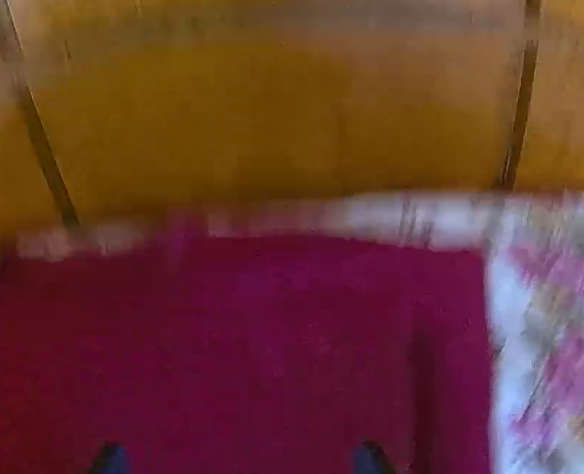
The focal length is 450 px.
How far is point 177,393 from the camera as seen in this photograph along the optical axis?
6.41 inches

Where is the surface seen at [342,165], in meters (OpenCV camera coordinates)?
(0.041, -0.059, 0.360)

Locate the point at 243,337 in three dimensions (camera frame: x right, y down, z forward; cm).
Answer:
(-1.9, 4.0, 17.6)

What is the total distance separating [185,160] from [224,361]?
216mm

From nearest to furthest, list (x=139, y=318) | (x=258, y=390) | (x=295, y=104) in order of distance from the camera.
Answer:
(x=258, y=390), (x=139, y=318), (x=295, y=104)

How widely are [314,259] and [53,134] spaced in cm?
24.8

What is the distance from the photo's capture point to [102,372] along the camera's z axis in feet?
0.56

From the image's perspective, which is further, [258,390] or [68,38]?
[68,38]

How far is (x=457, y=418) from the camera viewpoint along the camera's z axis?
150 mm

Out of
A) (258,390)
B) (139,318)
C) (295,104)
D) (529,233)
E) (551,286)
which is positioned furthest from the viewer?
(295,104)

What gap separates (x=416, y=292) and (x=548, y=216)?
18.6cm

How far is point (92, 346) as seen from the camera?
0.18 metres

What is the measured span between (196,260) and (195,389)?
78 millimetres

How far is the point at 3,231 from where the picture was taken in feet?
1.19

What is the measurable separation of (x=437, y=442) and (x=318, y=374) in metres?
0.05

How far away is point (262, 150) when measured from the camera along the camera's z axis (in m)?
0.35

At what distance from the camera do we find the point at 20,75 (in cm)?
28.6

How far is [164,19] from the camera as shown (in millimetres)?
280

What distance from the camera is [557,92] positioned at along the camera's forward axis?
323 mm

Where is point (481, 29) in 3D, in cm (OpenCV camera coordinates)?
(14.6, -16.6, 29.6)

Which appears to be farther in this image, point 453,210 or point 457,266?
point 453,210

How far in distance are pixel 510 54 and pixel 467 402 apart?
0.929 feet

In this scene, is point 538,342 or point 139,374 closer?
point 139,374
